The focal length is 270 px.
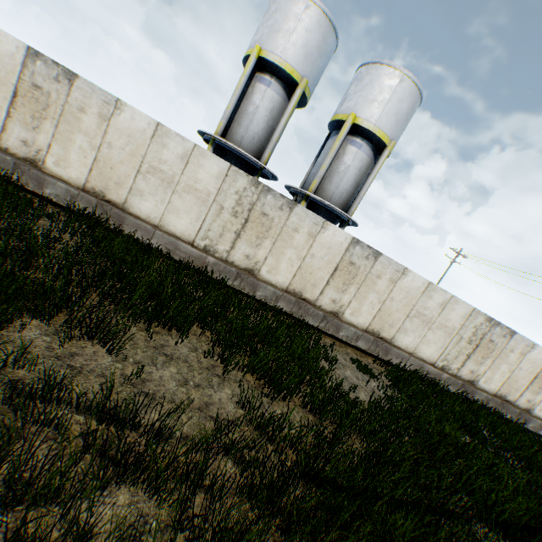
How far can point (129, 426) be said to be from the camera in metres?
3.21

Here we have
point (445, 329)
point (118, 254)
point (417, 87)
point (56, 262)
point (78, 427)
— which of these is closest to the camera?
point (78, 427)

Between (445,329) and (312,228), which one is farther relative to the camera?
(445,329)

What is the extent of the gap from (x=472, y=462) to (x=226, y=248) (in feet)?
27.8

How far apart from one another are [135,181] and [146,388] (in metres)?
6.93

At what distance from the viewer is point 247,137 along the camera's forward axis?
14.2m

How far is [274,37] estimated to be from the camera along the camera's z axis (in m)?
13.0

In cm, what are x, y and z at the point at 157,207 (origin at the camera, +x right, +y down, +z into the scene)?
(-366, -207, 878)

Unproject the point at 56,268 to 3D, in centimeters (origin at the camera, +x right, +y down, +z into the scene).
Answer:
(-430, -6, 543)

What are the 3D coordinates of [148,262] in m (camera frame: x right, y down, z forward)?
(-3.19, -0.23, 7.07)

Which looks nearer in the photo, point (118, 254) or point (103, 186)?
point (118, 254)

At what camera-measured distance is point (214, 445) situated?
11.1 feet

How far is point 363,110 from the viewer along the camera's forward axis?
14.3m

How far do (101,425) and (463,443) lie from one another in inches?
348

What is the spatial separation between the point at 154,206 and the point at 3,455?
7634mm

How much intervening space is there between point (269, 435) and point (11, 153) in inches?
410

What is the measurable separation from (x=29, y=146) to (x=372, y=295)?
39.9 ft

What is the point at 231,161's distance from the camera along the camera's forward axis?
1454cm

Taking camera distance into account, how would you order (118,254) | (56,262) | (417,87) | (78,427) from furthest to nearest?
(417,87) → (118,254) → (56,262) → (78,427)

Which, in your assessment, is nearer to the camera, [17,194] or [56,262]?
[56,262]

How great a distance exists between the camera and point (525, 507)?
5.61 m

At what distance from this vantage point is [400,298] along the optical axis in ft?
34.7

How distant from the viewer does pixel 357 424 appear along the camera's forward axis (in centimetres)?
539
